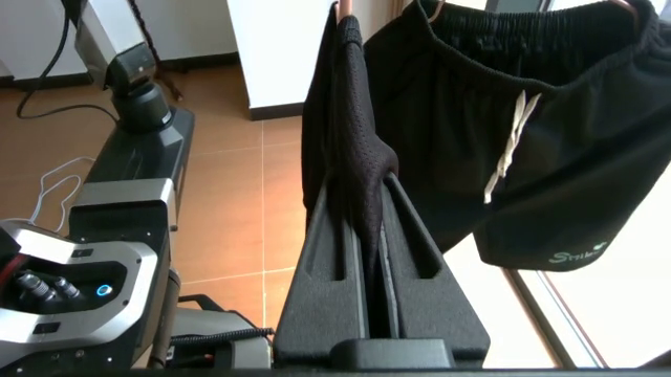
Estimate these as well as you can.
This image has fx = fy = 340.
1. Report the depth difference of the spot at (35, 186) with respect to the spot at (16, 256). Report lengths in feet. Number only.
4.8
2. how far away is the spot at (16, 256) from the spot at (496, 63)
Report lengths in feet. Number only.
2.1
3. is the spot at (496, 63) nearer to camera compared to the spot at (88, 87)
yes
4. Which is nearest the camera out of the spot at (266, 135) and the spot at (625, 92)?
spot at (625, 92)
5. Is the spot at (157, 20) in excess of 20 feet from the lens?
no
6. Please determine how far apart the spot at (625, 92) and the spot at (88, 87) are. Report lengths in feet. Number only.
10.3
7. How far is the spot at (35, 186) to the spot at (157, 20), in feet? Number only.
4.9
